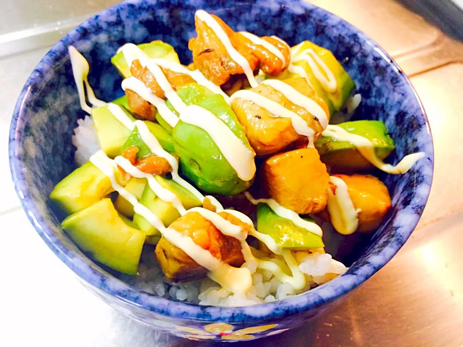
farthest of the spot at <179, 1> and the green avocado slice seen at <106, 236>: spot at <179, 1>
lens-to-spot at <42, 140> distance (centimeters): 19.5
the rice bowl food depth from viewpoint (centimeters): 17.7
the avocado chunk seen at <205, 147> observed depth (centimeters): 17.8
lens-to-spot at <173, 238> distance (centimeters): 17.3
the spot at <19, 122> distance from viewpoint (centimeters): 18.6
3D dist the avocado chunk seen at <205, 147> to the rice bowl food seen at <221, 163> (centimeters): 0.6
